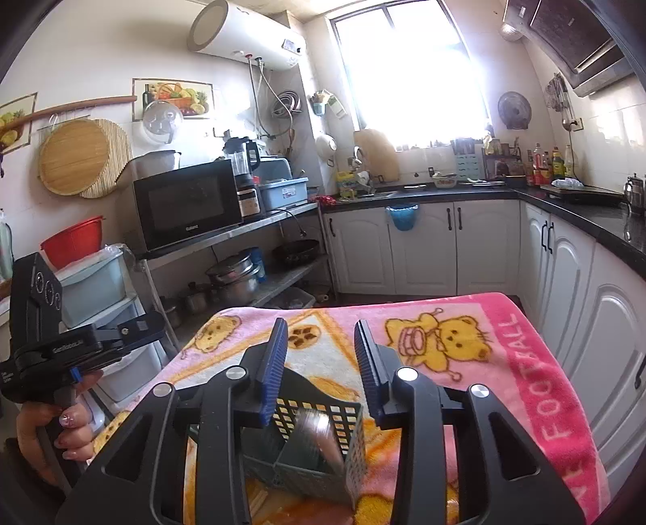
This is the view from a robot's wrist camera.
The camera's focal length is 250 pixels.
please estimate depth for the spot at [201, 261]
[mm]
1253 millimetres
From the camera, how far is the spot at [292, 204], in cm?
145.8 centimetres
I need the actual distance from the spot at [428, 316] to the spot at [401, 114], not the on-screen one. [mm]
1856 millimetres
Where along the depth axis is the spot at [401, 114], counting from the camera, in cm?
168.6 centimetres
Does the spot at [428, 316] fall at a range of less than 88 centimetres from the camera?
yep
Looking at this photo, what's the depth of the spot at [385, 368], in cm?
8.3 centimetres
